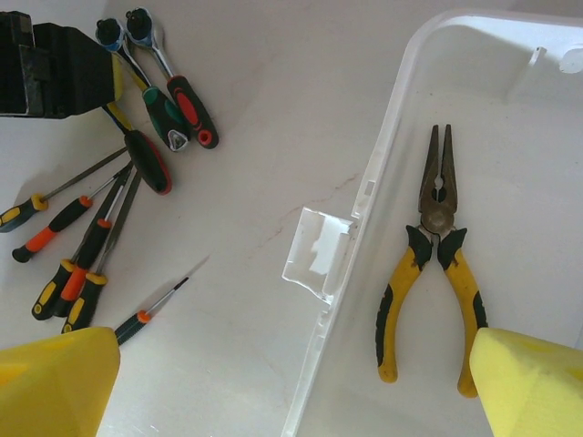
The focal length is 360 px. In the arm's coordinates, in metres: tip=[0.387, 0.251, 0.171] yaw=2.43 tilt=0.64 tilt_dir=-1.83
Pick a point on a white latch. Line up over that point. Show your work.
White latch: at (316, 257)
Spot straight below the gripper: (364, 291)
Offset right in the image: about -0.026 m
Offset up in the image: about 0.022 m
Image right, in the arm's axes = (cos(yaw), sin(yaw)) = (cos(2.43), sin(2.43)) = (-0.757, 0.653)
Image up, in the arm's axes = (-sin(yaw), cos(yaw)) = (-0.653, -0.757)
Move = offset right * image right + offset up * image up = -0.026 * (-0.757, 0.653) + 0.022 * (-0.653, -0.757) = (0.005, -0.034) m
Goal = tip + move = (0.387, 0.251) + (0.005, -0.034) = (0.392, 0.217) m
Distance to move = sqrt(0.005^2 + (-0.034)^2) = 0.034 m
Lined up before the move (within 0.02 m)? 0.034 >= 0.02, so no
